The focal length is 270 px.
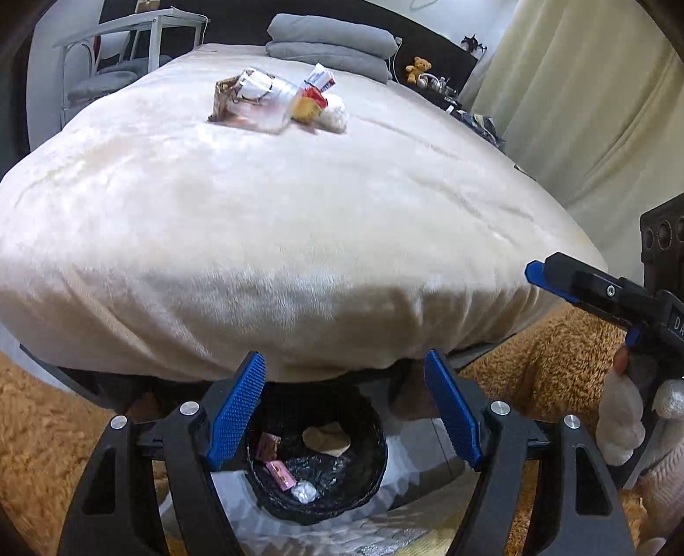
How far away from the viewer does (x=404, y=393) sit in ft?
1.857

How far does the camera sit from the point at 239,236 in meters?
0.168

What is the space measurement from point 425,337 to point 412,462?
45.6 centimetres

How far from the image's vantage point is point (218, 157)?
20.7cm

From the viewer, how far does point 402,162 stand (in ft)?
1.107

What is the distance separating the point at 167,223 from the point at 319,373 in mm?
203

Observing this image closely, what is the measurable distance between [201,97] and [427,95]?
1.949 m

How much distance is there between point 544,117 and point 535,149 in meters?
0.244

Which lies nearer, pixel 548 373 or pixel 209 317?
pixel 209 317

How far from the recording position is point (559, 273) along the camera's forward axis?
10.4 cm

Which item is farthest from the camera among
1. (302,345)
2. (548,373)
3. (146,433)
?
(548,373)

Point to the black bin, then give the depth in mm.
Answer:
(371, 437), 434 mm

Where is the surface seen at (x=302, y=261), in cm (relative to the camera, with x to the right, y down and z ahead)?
(-2.6, -1.1, 18.0)

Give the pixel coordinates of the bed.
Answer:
(301, 222)

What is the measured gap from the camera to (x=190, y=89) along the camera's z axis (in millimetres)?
302

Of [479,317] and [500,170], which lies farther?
[500,170]

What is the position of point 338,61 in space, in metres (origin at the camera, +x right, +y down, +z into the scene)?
(-0.022, -1.091, 1.036)

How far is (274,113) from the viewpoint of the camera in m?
0.261

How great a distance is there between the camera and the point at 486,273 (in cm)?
26.9
